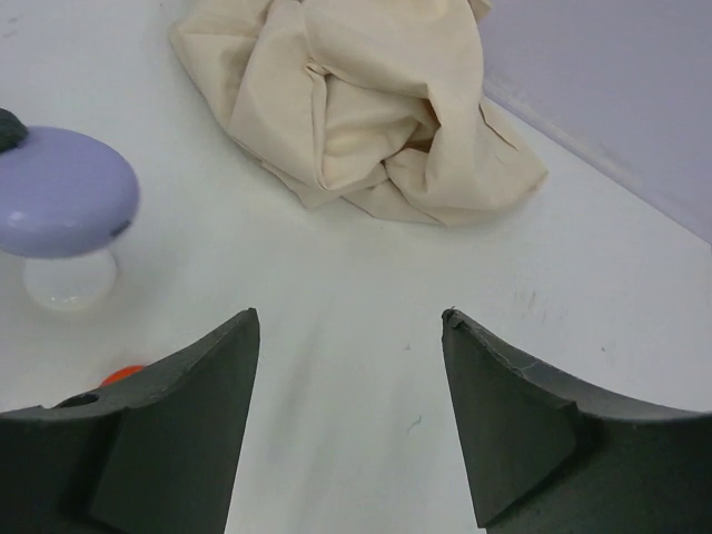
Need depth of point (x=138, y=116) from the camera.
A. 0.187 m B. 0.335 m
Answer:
B. 0.335 m
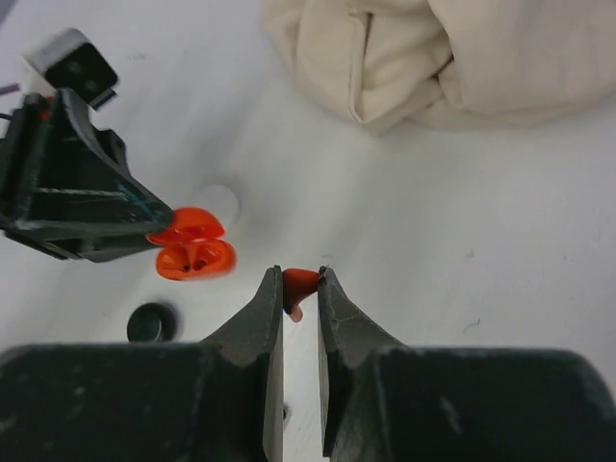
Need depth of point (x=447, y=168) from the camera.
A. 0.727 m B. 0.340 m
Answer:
B. 0.340 m
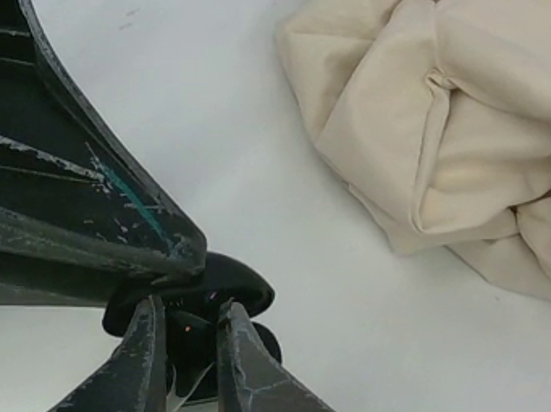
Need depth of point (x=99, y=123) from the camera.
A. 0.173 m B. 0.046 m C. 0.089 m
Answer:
A. 0.173 m
